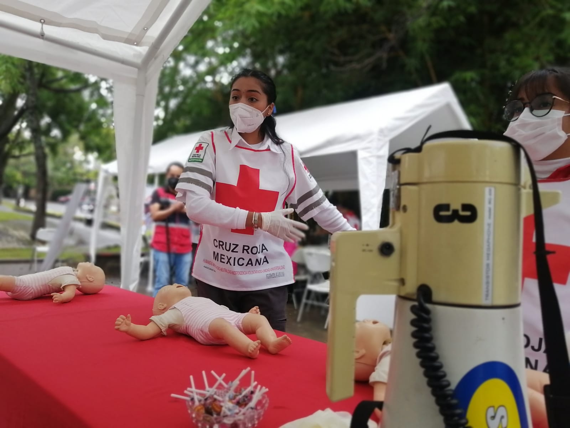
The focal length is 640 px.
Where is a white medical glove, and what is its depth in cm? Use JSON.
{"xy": [283, 225], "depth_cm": 212.4}
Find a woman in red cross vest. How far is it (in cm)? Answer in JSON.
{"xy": [249, 204], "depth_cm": 233.1}
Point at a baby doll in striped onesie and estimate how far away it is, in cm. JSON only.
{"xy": [205, 323], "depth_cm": 196.3}
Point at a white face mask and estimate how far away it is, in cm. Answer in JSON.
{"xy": [245, 117], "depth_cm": 239.5}
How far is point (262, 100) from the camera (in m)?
2.420
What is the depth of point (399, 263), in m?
1.354
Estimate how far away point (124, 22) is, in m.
3.243
